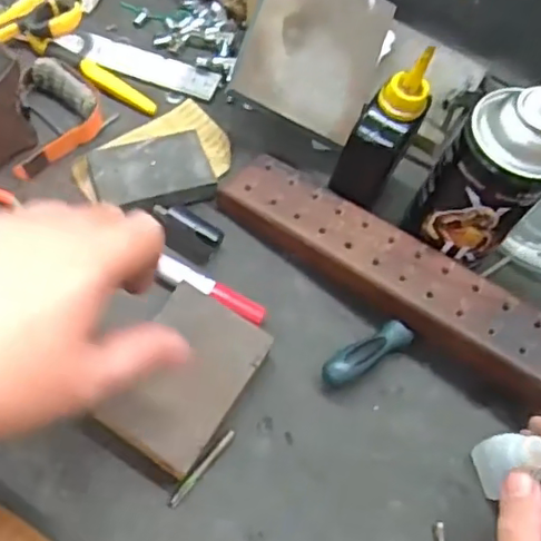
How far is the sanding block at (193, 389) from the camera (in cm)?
40.1
